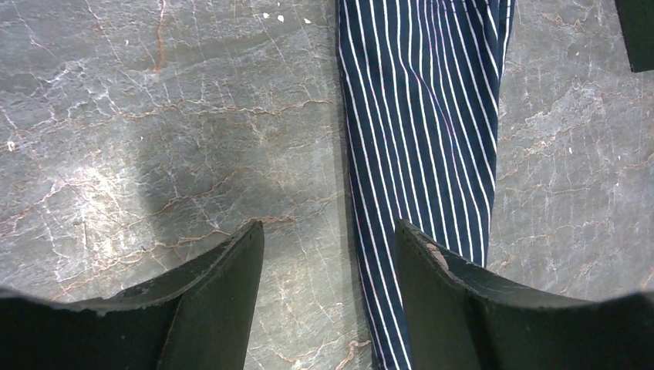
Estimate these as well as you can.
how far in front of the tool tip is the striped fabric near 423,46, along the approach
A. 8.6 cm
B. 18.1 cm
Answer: A
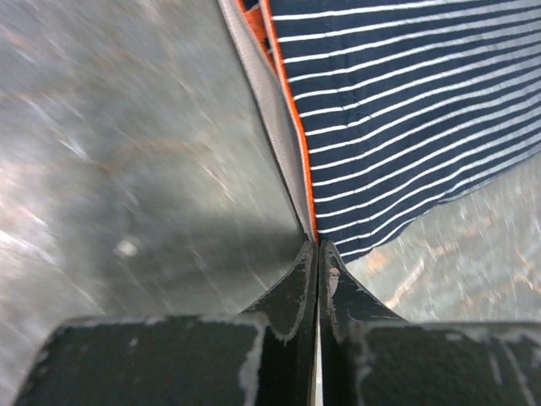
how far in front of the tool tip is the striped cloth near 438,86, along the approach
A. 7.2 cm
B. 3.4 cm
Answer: A
